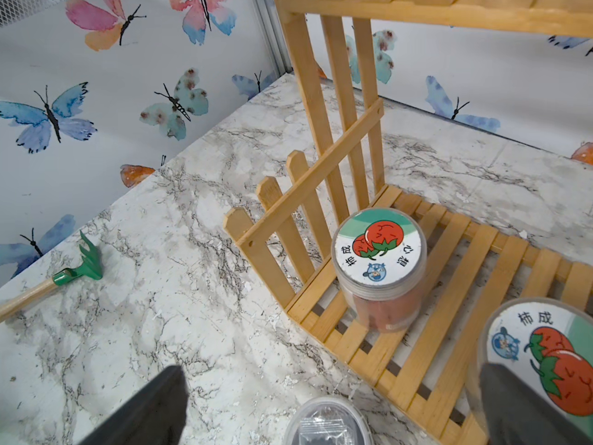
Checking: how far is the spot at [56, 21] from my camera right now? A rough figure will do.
50 centimetres
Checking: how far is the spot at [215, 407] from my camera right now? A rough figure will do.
34 centimetres
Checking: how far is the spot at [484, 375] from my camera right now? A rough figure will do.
9 centimetres
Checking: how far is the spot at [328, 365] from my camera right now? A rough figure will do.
33 centimetres
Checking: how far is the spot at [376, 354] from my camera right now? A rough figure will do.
30 centimetres
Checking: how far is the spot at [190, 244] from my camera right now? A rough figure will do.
48 centimetres
